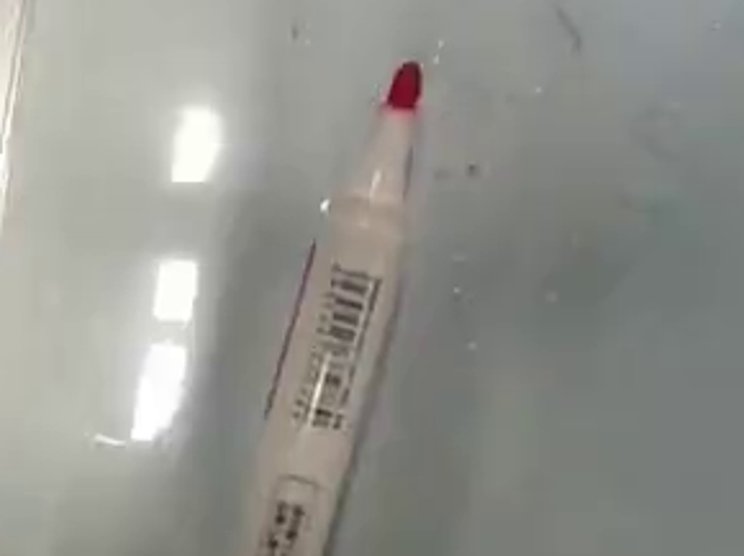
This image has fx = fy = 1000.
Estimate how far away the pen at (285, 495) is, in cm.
16.3
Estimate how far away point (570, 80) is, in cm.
16.0
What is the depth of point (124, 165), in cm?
16.4
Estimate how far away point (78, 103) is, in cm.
16.3
